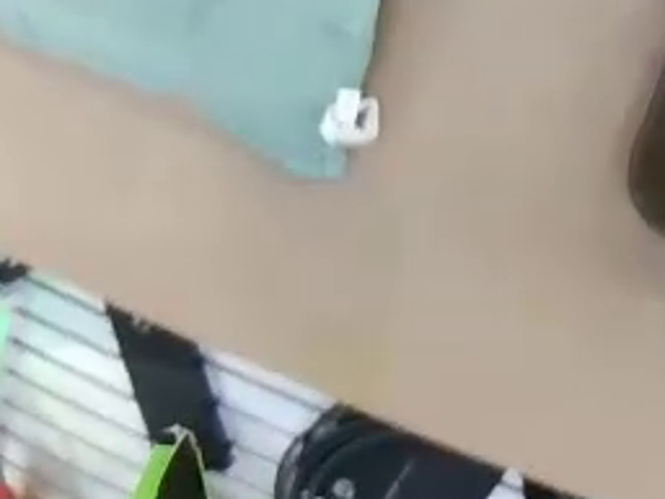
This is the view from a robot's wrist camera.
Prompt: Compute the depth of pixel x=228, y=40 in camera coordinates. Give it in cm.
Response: It's about 45.2 centimetres away.

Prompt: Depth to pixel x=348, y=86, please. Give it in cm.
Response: Estimated at 43.9 centimetres.

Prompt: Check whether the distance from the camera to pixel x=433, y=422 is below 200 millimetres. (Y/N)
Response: N

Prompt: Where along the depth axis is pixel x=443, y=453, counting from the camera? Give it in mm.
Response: Approximately 646 millimetres.

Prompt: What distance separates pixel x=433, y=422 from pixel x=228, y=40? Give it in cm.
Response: Estimated: 22.7 centimetres.

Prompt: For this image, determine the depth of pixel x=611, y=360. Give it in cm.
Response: Depth: 45.9 centimetres.

